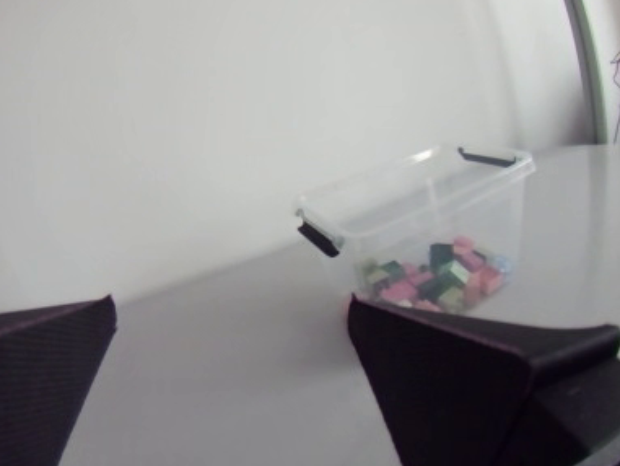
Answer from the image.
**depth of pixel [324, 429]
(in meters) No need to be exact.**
0.35 m

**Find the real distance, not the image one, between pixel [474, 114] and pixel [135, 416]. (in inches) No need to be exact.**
40 in

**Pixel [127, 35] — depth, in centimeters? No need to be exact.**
57 cm

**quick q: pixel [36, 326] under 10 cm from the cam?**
yes

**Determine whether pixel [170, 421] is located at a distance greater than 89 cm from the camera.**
no

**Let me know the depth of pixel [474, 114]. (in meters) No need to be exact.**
0.91 m

